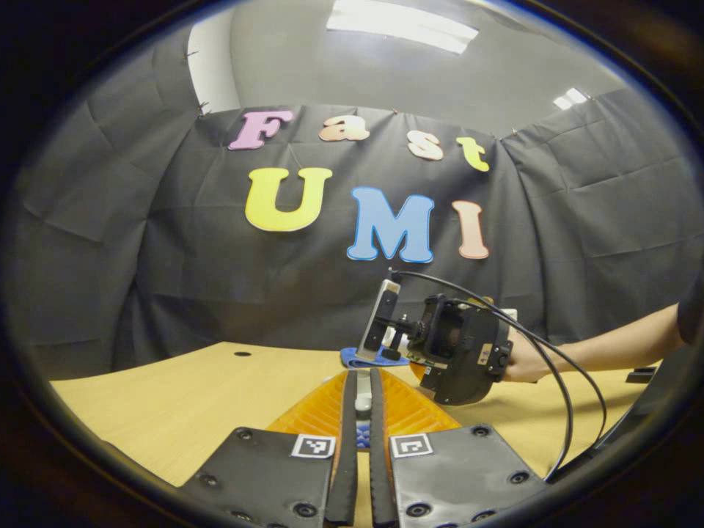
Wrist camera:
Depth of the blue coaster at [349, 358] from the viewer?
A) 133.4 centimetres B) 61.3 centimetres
B) 61.3 centimetres
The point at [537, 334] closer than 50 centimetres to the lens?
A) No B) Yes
A) No
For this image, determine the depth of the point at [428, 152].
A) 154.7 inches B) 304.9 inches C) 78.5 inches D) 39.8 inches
D) 39.8 inches
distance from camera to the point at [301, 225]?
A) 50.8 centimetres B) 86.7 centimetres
B) 86.7 centimetres
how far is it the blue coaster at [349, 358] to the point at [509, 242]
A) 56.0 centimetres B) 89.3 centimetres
B) 89.3 centimetres
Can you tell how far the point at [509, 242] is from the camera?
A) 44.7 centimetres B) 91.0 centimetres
B) 91.0 centimetres
